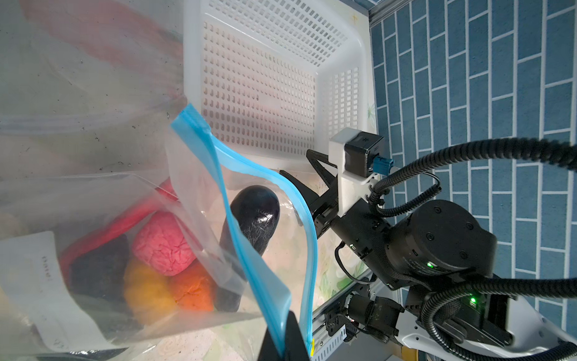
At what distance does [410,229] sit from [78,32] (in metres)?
0.411

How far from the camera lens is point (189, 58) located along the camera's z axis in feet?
0.758

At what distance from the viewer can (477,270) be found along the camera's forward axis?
0.543 feet

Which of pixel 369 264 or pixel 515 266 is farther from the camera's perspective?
pixel 515 266

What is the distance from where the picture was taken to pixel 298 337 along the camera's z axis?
7.1 centimetres

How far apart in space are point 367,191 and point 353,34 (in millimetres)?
320

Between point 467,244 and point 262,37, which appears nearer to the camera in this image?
point 467,244

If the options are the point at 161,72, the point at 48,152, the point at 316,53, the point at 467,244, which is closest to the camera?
the point at 467,244

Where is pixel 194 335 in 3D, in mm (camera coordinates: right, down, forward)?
(-150, 231, 312)

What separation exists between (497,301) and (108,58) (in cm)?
50.2

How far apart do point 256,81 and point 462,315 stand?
41.9cm

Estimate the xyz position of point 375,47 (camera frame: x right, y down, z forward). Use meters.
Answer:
(0.286, -0.406, 0.746)

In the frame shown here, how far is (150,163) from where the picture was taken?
290 mm

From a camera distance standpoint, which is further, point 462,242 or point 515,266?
point 515,266

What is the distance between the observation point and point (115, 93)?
270mm

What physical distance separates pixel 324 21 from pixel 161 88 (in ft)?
0.942

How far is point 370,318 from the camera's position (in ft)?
1.602

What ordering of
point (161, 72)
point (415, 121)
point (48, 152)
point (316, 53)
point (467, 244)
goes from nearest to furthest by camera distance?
point (467, 244) < point (48, 152) < point (161, 72) < point (316, 53) < point (415, 121)

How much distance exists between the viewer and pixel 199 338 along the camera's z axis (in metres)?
0.316

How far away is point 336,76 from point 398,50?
37.0cm

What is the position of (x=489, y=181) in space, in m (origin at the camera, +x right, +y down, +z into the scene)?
(0.525, 0.005, 0.572)

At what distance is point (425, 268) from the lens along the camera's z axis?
17.8 centimetres

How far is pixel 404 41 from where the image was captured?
0.680 m
